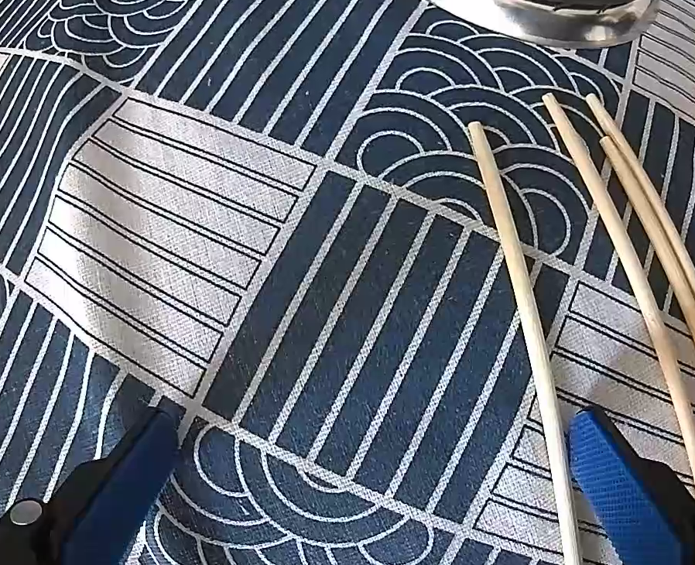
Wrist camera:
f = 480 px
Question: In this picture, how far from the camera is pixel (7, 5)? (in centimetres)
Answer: Looks like 16.3 centimetres.

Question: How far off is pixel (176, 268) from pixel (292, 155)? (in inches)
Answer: Close to 1.8 inches.

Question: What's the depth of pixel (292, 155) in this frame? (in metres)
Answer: Pixel (292, 155) sits about 0.133 metres away.

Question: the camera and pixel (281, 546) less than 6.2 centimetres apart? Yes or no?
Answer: no

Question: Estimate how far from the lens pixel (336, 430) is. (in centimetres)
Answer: It's about 11.6 centimetres away.

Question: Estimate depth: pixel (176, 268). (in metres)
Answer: Depth: 0.128 metres.

